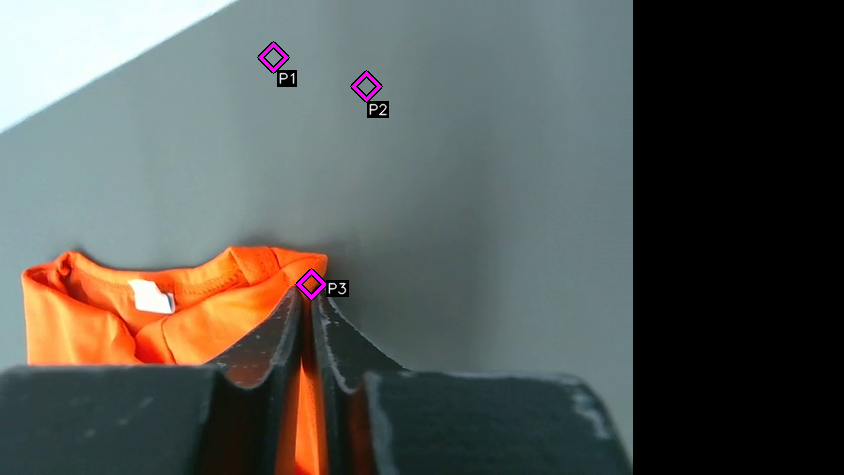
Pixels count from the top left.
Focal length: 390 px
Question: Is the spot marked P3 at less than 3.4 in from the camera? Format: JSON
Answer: {"answer": false}

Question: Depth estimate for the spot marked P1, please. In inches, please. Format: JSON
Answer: {"answer_in": 5.9}

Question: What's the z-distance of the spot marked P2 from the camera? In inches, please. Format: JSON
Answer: {"answer_in": 5.3}

